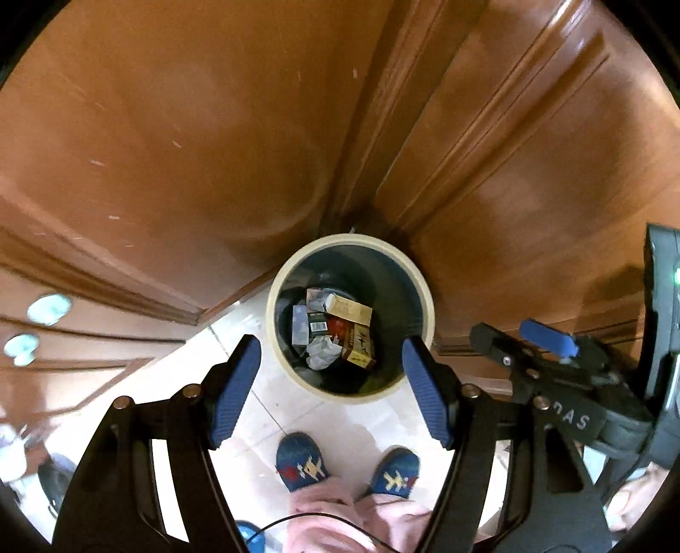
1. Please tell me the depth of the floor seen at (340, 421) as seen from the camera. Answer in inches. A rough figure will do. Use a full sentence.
From where the picture was taken, the floor seen at (340, 421) is about 20 in away.
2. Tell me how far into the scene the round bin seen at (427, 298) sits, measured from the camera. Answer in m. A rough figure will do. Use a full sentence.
The range from the camera to the round bin seen at (427, 298) is 0.35 m.
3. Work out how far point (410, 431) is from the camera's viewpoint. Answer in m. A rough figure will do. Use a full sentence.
Measured from the camera, point (410, 431) is 0.53 m away.
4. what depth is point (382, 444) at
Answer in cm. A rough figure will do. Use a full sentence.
Relative to the camera, point (382, 444) sits at a depth of 51 cm.
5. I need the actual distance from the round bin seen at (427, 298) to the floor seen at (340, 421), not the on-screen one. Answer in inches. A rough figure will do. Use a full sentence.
Between the round bin seen at (427, 298) and the floor seen at (340, 421), the distance is 14 in.
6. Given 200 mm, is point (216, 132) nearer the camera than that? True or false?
true
